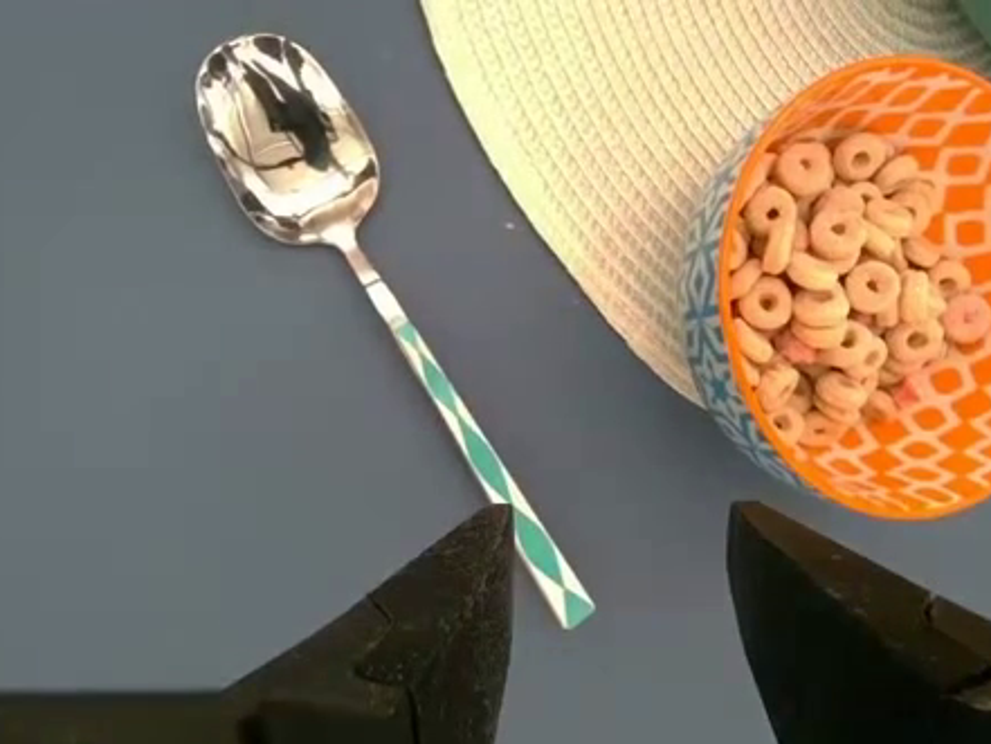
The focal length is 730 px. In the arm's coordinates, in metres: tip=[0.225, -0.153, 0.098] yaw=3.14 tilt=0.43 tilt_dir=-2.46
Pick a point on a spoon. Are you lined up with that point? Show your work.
Spoon: pixel (291, 147)
Spot straight below the gripper: (462, 449)
Error right in the image ~ -0.044 m
Error up in the image ~ 0.080 m
Image right, in the arm's axes = (cos(yaw), sin(yaw)) = (cos(3.14), sin(3.14)) = (-1.000, 0.002)
Image up, in the arm's axes = (-sin(yaw), cos(yaw)) = (-0.002, -1.000)
Move = error right * image right + error up * image up = -0.044 * (-1.000, 0.002) + 0.080 * (-0.002, -1.000) = (0.044, -0.080) m
Goal = tip + move = (0.225, -0.153) + (0.044, -0.080) = (0.269, -0.233) m
Distance to move = sqrt(0.044**2 + (-0.080)**2) = 0.091 m
Lined up (within 0.02 m)? 0.091 >= 0.02, so no
